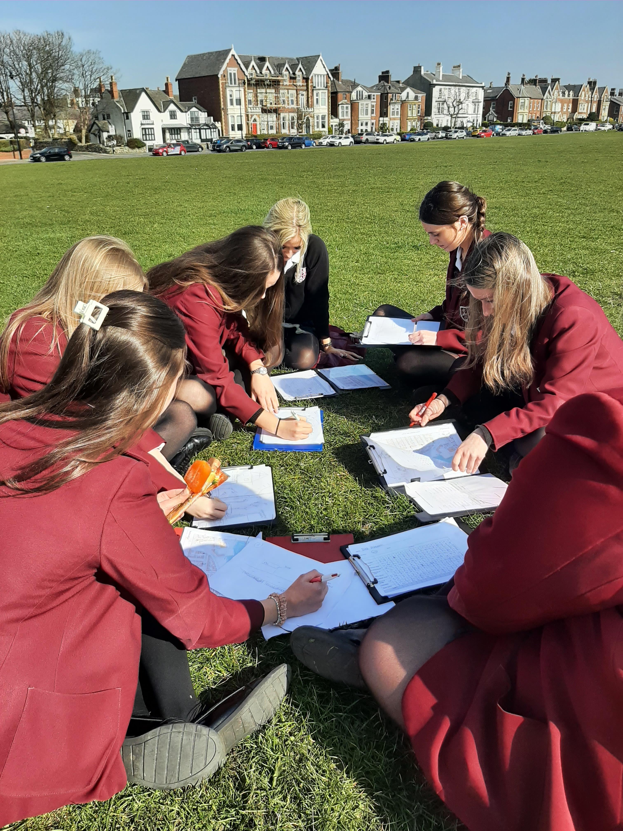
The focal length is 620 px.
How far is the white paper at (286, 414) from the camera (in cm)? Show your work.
Opposite edges: (256, 435), (323, 435)
Actual span ≈ 24.1 cm
Span in the image = 323 − 256 = 67 px
Depth = focal length × actual span ÷ span in the image = 620 × 24.1 ÷ 67 = 223.0 cm
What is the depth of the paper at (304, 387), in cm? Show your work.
Opposite edges: (271, 377), (337, 394)
Actual span ≈ 29.5 cm
Span in the image = √((337 − 271)² + (394 − 377)²) = 68 px
Depth = focal length × actual span ÷ span in the image = 620 × 29.5 ÷ 68 = 269.0 cm
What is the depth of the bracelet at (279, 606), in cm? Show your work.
Opposite edges: (275, 592), (280, 626)
Actual span ≈ 7.7 cm
Span in the image = √((280 − 275)² + (626 − 592)²) = 34 px
Depth = focal length × actual span ÷ span in the image = 620 × 7.7 ÷ 34 = 140.4 cm
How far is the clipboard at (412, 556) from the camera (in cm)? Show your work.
Opposite edges: (353, 567), (467, 537)
Actual span ≈ 29.5 cm
Span in the image = √((467 − 353)² + (567 − 537)²) = 118 px
Depth = focal length × actual span ÷ span in the image = 620 × 29.5 ÷ 118 = 155.0 cm
